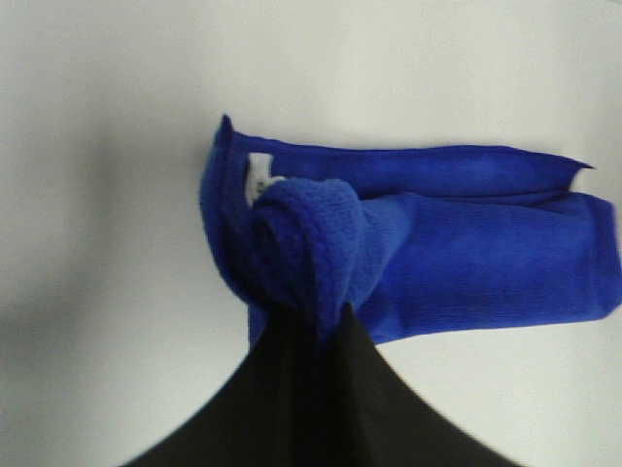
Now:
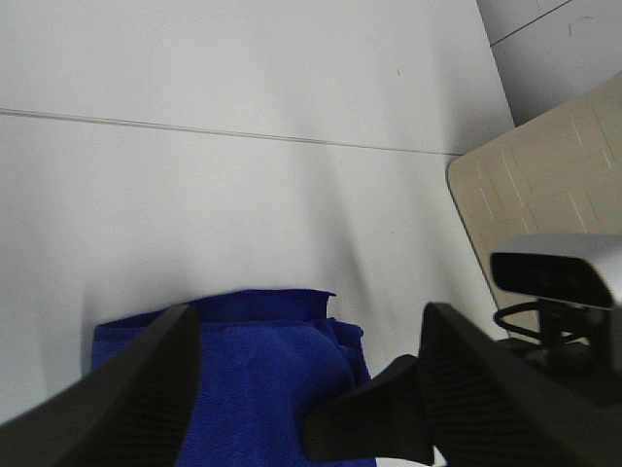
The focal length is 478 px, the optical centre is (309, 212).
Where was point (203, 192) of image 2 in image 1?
[456, 31]
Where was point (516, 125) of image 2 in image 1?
out of view
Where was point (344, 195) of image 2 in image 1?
[598, 57]
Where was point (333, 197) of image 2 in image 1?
[586, 58]
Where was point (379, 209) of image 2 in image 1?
out of view
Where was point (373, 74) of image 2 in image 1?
out of view
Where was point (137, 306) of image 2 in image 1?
[389, 139]
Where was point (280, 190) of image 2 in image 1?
[532, 40]
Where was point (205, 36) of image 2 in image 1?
out of view
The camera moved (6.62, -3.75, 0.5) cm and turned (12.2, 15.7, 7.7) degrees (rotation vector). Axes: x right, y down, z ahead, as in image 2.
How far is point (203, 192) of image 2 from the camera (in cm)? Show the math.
Match in image 1: (456, 31)
Lens distortion: small
With the camera's turn undone = (456, 31) rotated by (-12.2, -15.7, -7.7) degrees = (300, 137)
Parallax in x = 300 - 203 = 97 px
Pixels from centre = 300 - 309 = -9 px
Depth = (focal length · move right - pixels from centre · move ahead) / parallax = (478 · 6.62 - (-9) · 0.5) / 97 = (3164.36 - (-4.5)) / 97 = 3168.86 / 97 = 32.7 cm
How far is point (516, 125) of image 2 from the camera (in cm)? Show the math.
Match in image 1: out of view, so can't triangulate
Estimated depth ≈ 77.7 cm
